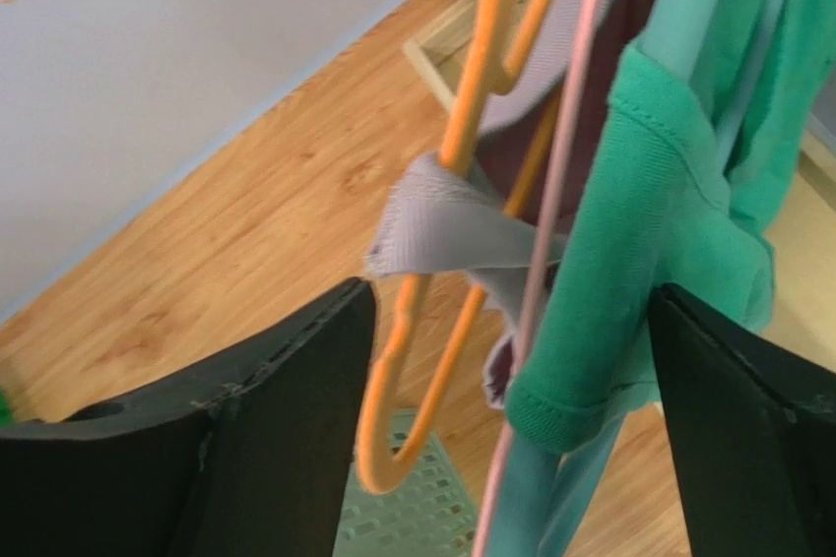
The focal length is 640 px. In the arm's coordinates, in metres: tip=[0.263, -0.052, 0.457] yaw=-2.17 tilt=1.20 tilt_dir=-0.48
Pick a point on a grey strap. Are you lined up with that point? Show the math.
Grey strap: at (460, 230)
Where the gripper would land if it went straight down: (658, 383)
Gap right in the picture ≈ -0.013 m
Gap up in the picture ≈ 0.017 m
Picture right, in the arm's axes = (cos(yaw), sin(yaw)) = (cos(-2.17), sin(-2.17)) = (-0.564, -0.826)
Picture up, in the arm's axes = (-sin(yaw), cos(yaw)) = (0.826, -0.564)
Move = gap right · picture right + gap up · picture up = -0.013 · (-0.564, -0.826) + 0.017 · (0.826, -0.564) = (0.021, 0.001) m
Target = tip + move = (0.263, -0.052) + (0.021, 0.001) = (0.284, -0.051) m
Distance to move = √(0.021² + 0.001²) = 0.021 m
Lined up (within 0.02 m)? 0.021 ≥ 0.02, so no
